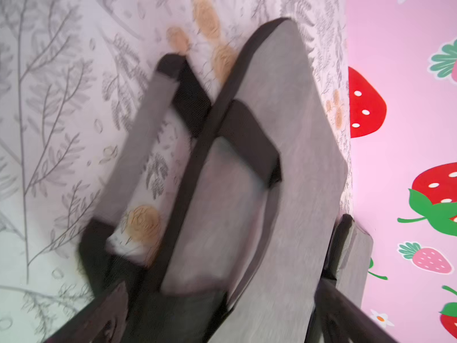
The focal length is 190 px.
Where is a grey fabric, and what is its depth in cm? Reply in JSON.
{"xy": [118, 189], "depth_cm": 14.0}
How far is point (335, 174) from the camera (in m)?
0.33
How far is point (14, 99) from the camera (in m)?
0.10
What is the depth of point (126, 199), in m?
0.14
